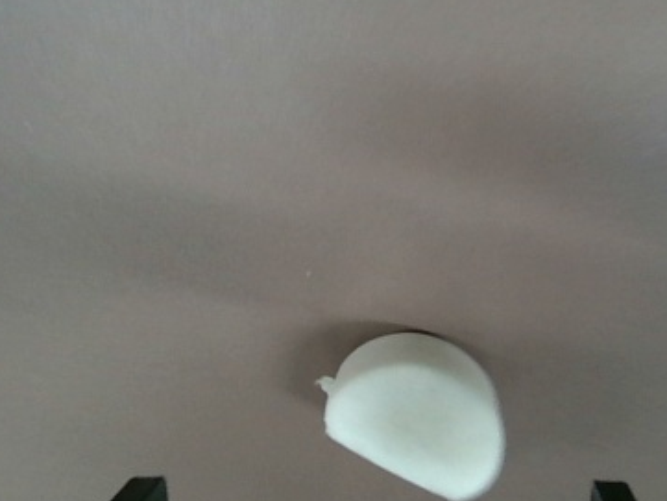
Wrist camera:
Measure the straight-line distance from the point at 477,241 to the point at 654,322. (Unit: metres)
I get 0.076 metres.
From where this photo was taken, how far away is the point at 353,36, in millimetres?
About 241 millimetres.
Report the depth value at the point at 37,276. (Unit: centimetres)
That's 27.4 centimetres.
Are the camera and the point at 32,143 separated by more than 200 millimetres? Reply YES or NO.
YES
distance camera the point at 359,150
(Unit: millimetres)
I'd estimate 252 millimetres.
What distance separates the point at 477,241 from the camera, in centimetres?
Estimated at 25.7 centimetres.
